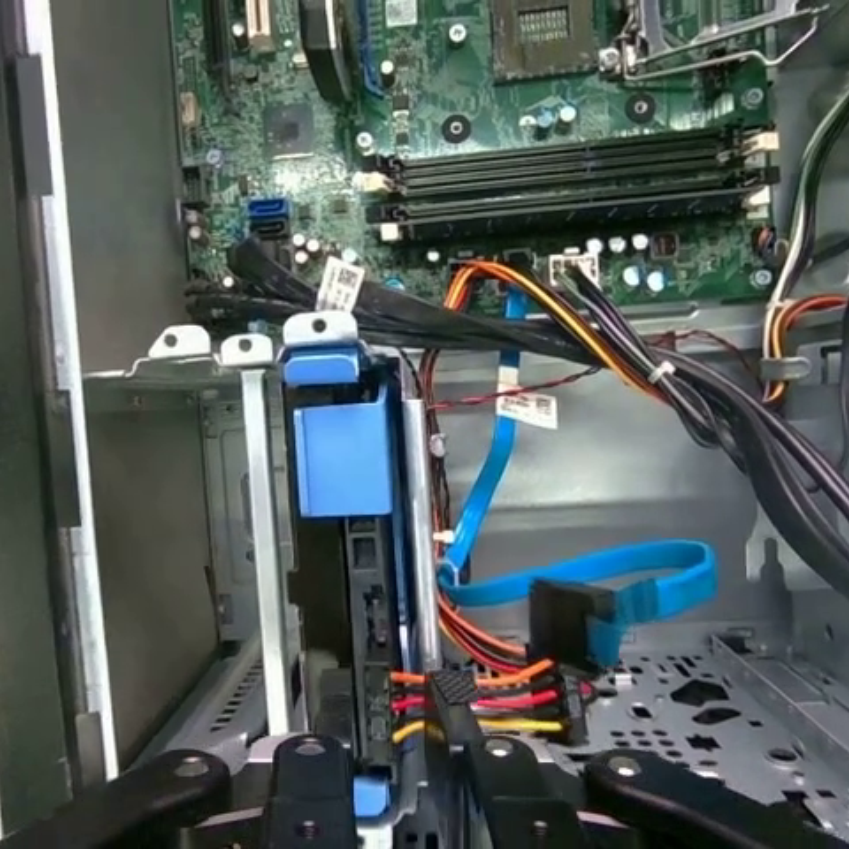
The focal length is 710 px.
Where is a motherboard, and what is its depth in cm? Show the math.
Pixel: (404, 140)
Edges: (183, 152), (772, 152)
Size in pixels = 772 − 183 = 589 px
Physical size ≈ 23.9 cm
Depth = focal length × physical size ÷ size in pixels = 710 × 23.9 ÷ 589 = 28.8 cm
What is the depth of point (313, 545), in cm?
17.1
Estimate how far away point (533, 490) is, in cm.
31.6
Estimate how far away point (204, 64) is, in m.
0.304
